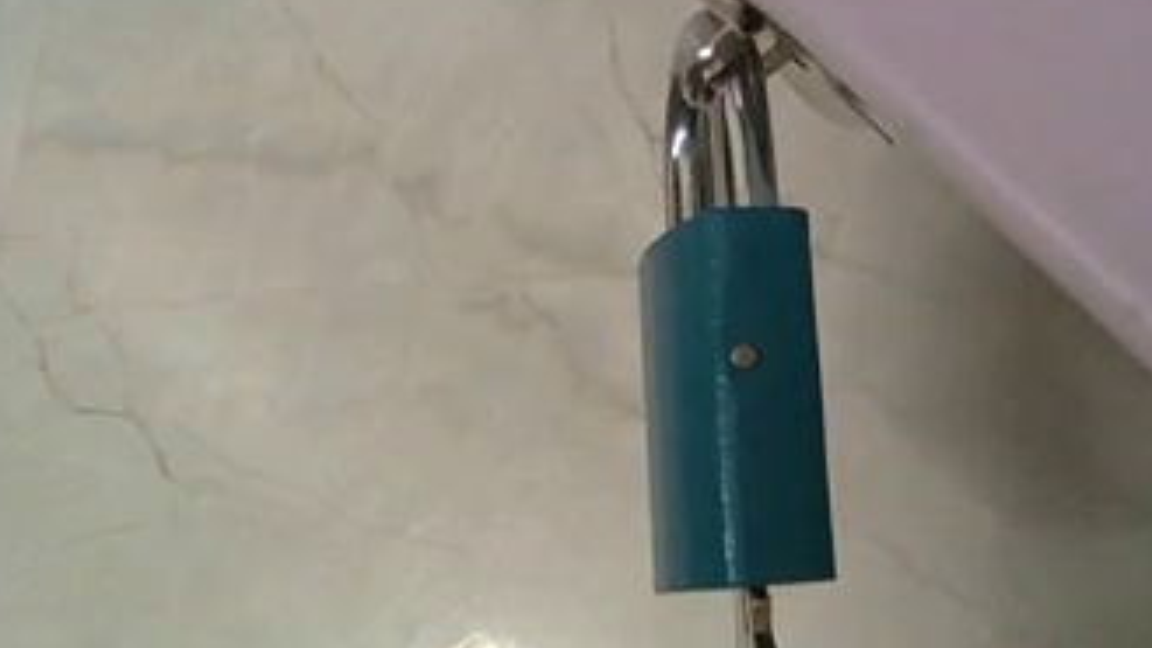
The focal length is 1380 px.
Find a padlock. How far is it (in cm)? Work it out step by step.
Pixel: (733, 352)
Edge pixels: (641, 308), (815, 296)
Span in pixels = sqrt((815 - 641)^2 + (308 - 296)^2) = 174 px
Actual span: about 1.2 cm
Depth = focal length * actual span / span in pixels = 1380 * 1.2 / 174 = 9.5 cm
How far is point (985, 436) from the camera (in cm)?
12.6
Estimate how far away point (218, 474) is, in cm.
16.5
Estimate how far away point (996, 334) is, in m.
0.128
